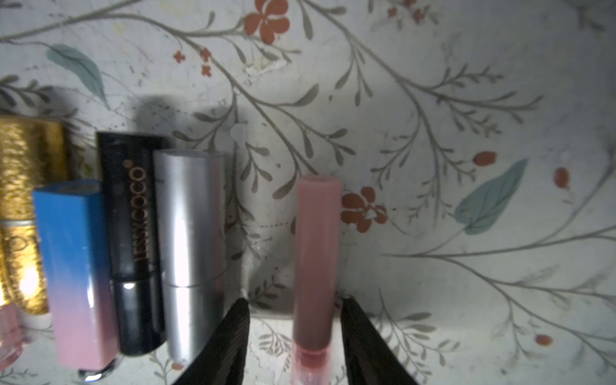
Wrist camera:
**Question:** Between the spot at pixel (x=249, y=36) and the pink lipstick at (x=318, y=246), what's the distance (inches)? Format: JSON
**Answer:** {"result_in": 3.0}

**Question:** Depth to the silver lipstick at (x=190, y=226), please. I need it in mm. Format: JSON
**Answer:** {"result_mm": 72}

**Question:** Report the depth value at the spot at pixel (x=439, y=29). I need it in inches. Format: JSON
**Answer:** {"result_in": 3.0}

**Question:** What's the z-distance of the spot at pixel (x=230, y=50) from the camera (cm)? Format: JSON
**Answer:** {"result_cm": 7.9}

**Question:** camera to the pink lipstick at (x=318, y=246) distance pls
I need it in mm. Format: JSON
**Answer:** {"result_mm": 82}

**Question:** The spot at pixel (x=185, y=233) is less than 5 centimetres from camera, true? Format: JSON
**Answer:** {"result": false}

